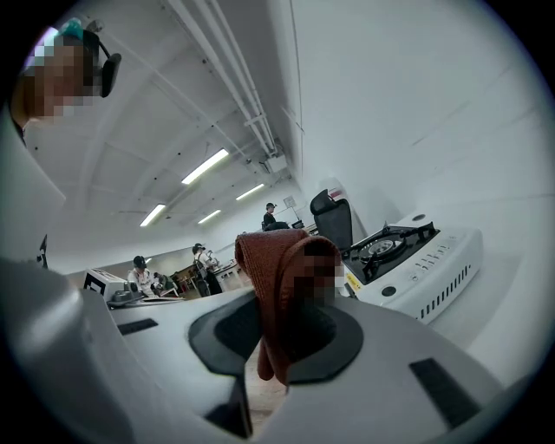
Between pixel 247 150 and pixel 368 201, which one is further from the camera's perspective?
pixel 247 150

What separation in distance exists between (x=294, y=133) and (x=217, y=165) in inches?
95.93

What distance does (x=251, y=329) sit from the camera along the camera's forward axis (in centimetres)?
7.4

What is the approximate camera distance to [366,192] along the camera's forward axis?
1008 mm

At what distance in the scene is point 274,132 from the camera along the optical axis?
3187mm

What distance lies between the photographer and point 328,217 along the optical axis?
1.109m

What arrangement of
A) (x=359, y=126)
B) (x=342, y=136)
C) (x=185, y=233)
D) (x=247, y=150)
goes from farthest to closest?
(x=185, y=233)
(x=247, y=150)
(x=342, y=136)
(x=359, y=126)

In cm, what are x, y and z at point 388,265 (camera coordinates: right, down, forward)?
(21.9, 8.9, 21.2)

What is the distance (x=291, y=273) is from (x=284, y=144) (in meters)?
3.949

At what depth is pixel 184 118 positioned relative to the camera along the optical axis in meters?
1.792

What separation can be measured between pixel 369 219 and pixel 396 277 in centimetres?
122.1

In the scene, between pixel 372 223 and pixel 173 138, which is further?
pixel 173 138

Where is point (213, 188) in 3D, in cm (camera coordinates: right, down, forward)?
(-237.0, -120.5, 437.1)

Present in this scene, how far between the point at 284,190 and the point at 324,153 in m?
3.624

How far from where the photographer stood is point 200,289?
2.347m

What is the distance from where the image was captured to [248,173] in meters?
4.587

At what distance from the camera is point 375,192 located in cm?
88.5

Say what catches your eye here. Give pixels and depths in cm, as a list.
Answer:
- cloth (276,285): 8.3 cm
